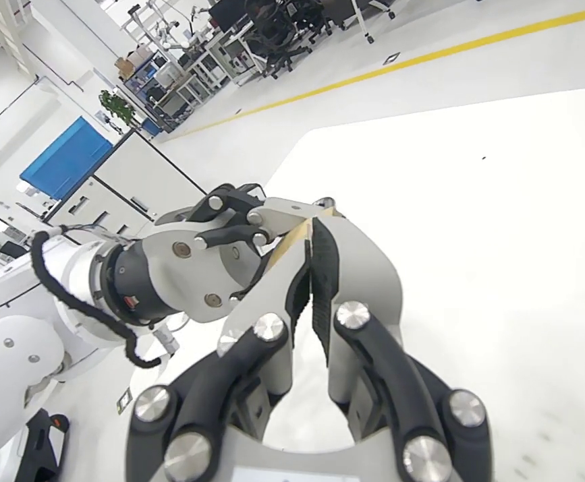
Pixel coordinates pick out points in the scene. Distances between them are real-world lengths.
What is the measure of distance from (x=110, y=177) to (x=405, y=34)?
7.925ft

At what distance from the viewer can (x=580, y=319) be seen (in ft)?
0.67

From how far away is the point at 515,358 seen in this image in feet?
0.71

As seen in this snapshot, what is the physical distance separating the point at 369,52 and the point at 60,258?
3.11 m

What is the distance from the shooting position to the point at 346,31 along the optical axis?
360.4 centimetres

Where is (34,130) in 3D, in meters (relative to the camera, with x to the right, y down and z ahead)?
(-4.028, -1.734, 4.953)

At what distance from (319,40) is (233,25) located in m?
1.13

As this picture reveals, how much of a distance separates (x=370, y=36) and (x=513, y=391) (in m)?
3.50

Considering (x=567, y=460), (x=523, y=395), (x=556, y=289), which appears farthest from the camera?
(x=556, y=289)

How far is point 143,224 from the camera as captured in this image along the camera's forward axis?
6.730 ft

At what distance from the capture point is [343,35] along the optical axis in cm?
355.2

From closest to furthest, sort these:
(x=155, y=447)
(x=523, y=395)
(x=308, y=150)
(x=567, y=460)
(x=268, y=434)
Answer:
(x=155, y=447), (x=567, y=460), (x=523, y=395), (x=268, y=434), (x=308, y=150)

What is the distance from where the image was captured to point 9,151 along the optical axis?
4775 millimetres

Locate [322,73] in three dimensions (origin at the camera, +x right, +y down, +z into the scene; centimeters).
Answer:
(33.4, -166.8, 318.0)

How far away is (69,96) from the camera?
5203 mm

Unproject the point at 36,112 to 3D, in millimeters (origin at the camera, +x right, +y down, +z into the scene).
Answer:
(-4031, -2036, 4982)

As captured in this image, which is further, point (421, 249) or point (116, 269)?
point (421, 249)

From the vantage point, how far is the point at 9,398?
232mm

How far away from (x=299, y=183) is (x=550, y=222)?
37.4 cm

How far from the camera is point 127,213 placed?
1995mm

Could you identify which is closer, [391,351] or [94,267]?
[391,351]

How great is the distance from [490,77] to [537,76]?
22.8 cm
